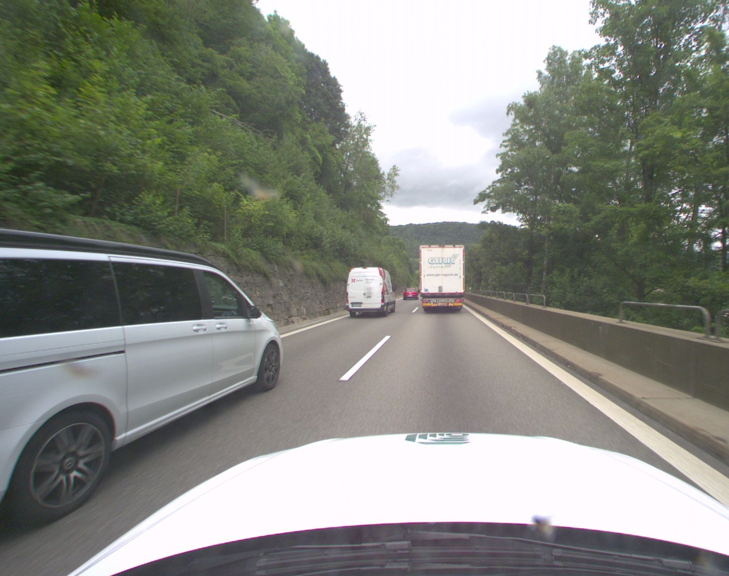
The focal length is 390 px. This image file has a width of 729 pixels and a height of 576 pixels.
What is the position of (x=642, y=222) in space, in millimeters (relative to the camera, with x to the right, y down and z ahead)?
(10821, -2531, 13516)

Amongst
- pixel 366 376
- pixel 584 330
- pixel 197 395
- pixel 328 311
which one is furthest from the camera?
pixel 328 311

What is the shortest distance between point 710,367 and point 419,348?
626 centimetres

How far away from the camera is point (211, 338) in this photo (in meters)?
4.71

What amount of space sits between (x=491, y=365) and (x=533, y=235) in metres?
34.1

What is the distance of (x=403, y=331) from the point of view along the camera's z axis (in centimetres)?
1345

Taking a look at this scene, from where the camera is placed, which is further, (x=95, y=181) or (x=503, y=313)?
(x=503, y=313)

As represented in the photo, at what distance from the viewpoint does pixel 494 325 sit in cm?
1460

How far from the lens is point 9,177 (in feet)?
23.7

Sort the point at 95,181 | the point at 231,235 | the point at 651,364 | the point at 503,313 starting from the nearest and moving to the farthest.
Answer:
the point at 651,364 → the point at 95,181 → the point at 231,235 → the point at 503,313

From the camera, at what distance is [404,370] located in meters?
7.09

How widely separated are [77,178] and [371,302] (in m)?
11.9

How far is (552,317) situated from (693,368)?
229 inches

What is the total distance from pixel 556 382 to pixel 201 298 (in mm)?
5073

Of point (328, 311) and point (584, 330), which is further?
point (328, 311)

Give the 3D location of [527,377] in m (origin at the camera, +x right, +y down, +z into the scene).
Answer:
(2.64, 1.44, 5.97)

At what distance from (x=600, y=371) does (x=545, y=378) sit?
2.76 feet

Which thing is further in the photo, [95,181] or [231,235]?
[231,235]

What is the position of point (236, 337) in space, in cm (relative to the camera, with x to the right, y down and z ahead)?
(-157, 62, 531)

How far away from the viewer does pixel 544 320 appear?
10.9 m

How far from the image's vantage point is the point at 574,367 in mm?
6419

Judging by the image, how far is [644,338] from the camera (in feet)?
17.4

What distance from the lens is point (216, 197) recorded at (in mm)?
13881
